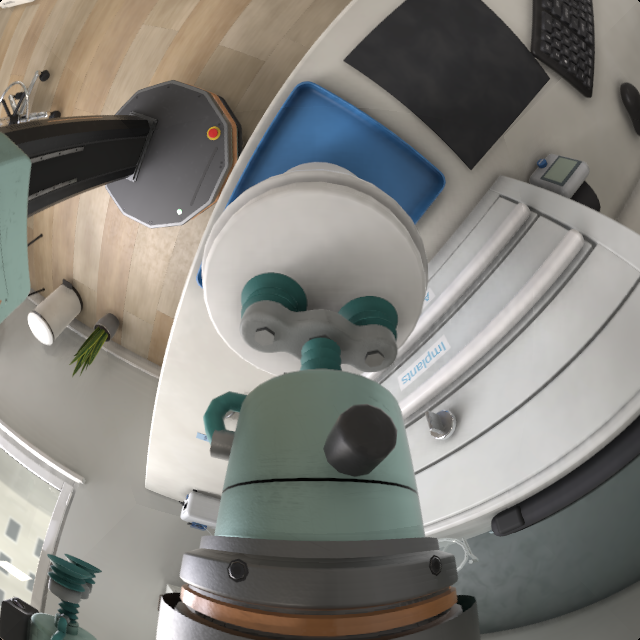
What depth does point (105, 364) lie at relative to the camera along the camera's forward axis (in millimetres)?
1404

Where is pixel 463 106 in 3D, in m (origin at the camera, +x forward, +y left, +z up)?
(0.217, -0.168, 0.250)

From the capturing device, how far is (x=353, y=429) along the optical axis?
43mm

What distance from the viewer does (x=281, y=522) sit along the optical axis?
0.038m

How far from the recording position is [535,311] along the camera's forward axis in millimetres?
173

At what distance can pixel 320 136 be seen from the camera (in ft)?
0.827

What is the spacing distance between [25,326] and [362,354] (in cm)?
228.4

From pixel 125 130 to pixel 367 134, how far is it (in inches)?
30.35

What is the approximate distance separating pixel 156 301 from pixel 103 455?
95.1 centimetres

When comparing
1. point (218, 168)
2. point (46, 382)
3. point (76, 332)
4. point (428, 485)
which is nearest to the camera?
point (428, 485)

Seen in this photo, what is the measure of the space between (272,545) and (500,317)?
224mm

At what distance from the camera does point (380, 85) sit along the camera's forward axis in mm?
213

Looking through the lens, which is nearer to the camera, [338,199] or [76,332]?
[338,199]

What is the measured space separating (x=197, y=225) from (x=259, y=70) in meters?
0.743

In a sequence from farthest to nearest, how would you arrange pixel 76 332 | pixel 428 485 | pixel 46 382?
pixel 76 332 > pixel 46 382 > pixel 428 485

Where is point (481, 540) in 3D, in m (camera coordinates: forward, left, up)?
(0.299, -0.279, -0.380)

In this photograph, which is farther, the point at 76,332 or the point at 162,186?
the point at 76,332

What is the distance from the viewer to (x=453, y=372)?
21.6cm

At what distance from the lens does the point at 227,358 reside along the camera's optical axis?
450mm

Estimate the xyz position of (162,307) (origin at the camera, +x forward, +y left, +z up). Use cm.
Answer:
(138.0, 90.4, 7.2)

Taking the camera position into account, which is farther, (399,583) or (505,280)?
(505,280)

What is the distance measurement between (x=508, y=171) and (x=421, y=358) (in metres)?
0.276

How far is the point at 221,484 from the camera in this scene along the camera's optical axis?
0.852 m
